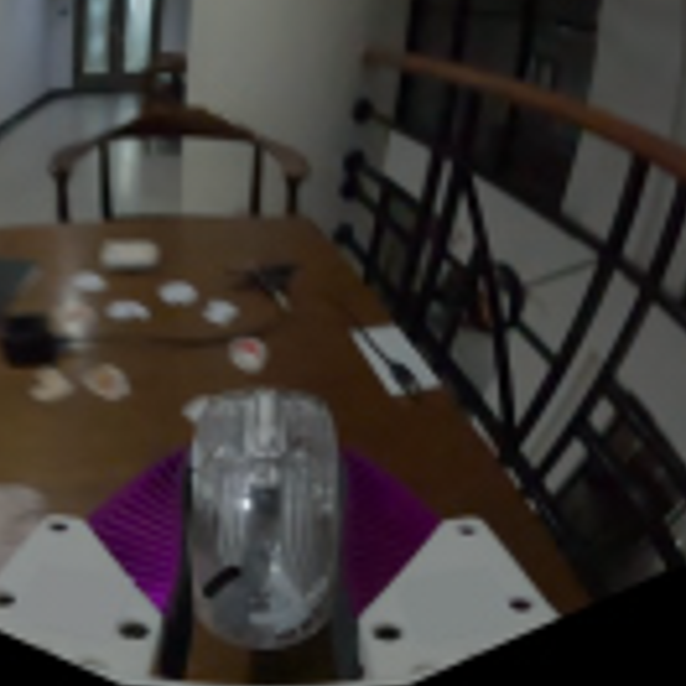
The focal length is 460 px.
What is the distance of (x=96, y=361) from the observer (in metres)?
0.387

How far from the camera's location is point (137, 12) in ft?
15.592

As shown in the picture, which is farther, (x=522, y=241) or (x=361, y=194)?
(x=522, y=241)

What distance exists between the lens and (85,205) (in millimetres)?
2542

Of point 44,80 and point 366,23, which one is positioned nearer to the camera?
point 366,23

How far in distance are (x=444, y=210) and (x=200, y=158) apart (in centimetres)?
110.1

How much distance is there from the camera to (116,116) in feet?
14.770

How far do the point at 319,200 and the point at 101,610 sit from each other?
164.0 cm

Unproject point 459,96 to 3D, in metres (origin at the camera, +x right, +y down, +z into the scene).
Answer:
(0.312, -0.590, 0.979)

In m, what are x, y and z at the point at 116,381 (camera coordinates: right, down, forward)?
(-0.201, 0.039, 0.374)

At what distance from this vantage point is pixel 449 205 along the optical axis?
1104 mm

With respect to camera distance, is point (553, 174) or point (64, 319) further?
point (553, 174)

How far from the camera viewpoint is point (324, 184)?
1.574 metres

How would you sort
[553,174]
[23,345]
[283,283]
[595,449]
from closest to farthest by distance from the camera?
[23,345] → [283,283] → [595,449] → [553,174]

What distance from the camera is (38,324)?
0.360 m

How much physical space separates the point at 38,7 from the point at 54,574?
22.033 ft

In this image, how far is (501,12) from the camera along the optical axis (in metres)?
3.904

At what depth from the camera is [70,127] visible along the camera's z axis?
3930mm

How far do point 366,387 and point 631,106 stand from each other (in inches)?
147.06

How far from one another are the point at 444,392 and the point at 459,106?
84.2 cm

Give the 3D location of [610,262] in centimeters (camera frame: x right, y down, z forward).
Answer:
(47.6, -12.1, 68.4)

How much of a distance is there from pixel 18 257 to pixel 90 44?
265.50 inches

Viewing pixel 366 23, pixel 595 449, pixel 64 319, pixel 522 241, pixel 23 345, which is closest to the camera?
pixel 23 345
